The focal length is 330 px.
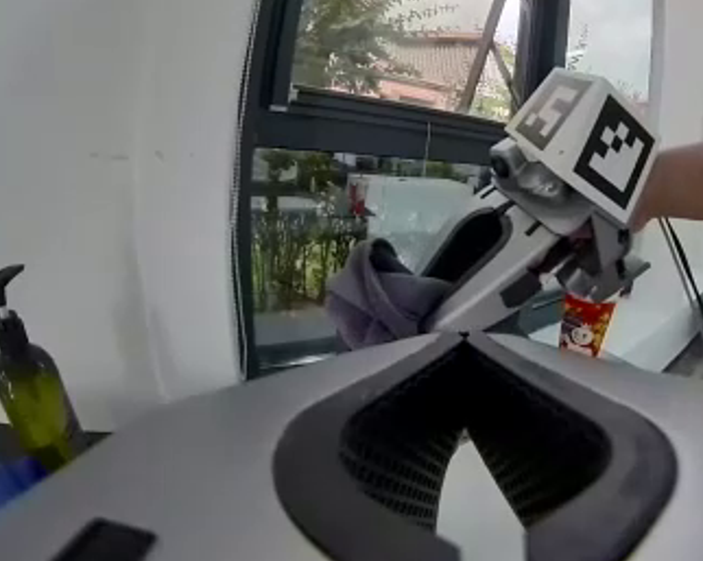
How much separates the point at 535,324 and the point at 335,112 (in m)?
1.012

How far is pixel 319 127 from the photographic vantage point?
60.6cm

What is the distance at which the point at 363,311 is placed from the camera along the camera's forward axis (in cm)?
20.9

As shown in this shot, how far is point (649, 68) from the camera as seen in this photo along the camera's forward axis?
958mm

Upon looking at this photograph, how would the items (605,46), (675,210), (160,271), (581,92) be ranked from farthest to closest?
(605,46) > (160,271) > (675,210) > (581,92)

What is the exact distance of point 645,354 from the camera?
3.281 ft

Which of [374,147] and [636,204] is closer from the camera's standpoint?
[636,204]

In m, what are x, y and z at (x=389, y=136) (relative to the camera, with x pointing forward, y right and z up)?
(0.649, 0.069, 0.299)

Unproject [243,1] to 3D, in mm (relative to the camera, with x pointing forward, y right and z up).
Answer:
(282, -140, 281)

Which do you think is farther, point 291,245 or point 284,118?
point 291,245

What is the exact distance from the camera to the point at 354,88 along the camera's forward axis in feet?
2.139

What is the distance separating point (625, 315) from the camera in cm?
112.1

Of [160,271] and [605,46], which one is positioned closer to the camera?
[160,271]

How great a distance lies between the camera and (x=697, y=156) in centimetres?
13.6

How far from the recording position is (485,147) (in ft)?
2.370

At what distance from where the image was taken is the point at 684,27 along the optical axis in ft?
1.991

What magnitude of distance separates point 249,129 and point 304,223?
0.316m

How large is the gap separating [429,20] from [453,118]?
273 millimetres

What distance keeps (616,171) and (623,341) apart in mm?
1215

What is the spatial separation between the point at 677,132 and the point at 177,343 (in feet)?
5.525

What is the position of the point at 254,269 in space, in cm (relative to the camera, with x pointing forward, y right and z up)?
(85.2, -23.8, 2.1)

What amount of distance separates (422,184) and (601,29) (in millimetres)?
1075

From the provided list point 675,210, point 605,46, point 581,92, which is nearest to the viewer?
point 581,92
